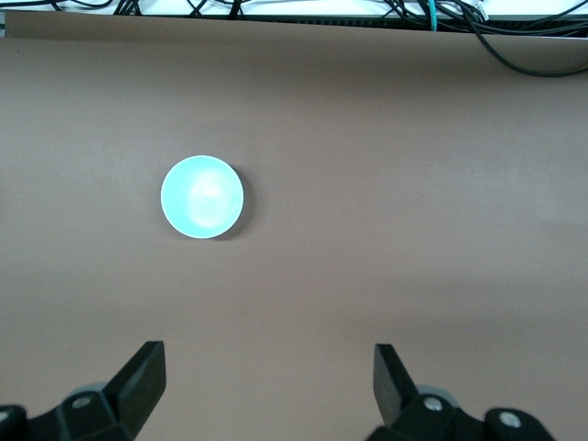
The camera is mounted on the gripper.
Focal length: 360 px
Question: Give me the depth of the spot near x=202, y=197. In inches, please. Round it. Just the number.
Answer: 22

Question: how far is it the spot near x=202, y=197 to point x=246, y=380
In inches, please. Round it. Just the number.
Answer: 12

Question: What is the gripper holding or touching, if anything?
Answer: Nothing; its jaws are empty.

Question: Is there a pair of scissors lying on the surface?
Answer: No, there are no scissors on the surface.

Question: How far apart, point to point, are point x=82, y=200 and point x=148, y=214? In inches, please. Round it. Just the number.
Answer: 4

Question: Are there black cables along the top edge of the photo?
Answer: Yes, several black cables.

